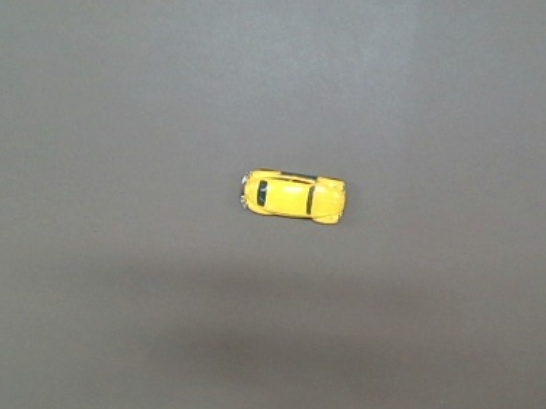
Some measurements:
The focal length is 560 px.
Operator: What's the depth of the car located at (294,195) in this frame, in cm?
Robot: roughly 57 centimeters
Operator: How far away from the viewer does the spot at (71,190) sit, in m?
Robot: roughly 0.61 meters
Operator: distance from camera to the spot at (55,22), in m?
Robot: roughly 0.59 meters
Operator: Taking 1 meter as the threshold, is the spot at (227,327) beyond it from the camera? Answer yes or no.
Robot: no
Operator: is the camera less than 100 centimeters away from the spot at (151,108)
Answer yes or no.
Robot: yes
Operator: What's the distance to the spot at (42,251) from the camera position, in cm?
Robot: roughly 62 centimeters
